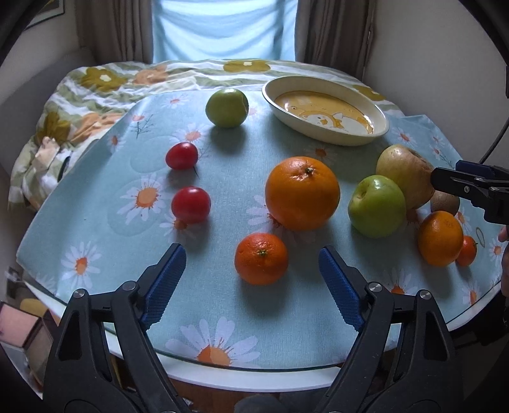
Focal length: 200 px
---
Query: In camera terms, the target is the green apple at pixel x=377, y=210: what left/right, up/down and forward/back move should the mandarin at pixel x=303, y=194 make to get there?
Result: right: 6.2 centimetres, down: 1.2 centimetres, back: 0.1 centimetres
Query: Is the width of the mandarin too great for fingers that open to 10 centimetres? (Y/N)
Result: N
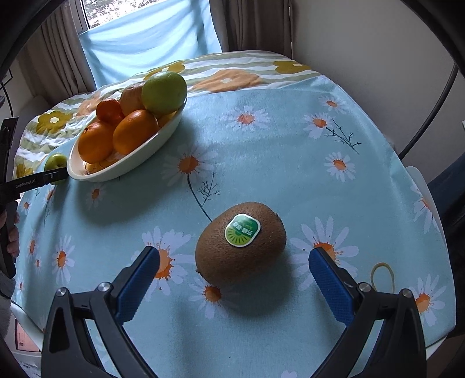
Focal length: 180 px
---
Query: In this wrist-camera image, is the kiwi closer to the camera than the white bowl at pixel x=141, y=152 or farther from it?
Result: closer
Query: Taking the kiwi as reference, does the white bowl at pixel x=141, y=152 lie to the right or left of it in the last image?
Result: left
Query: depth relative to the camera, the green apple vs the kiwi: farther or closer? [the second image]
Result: farther
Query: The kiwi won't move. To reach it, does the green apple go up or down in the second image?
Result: down
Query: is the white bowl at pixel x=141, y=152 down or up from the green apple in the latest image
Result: down
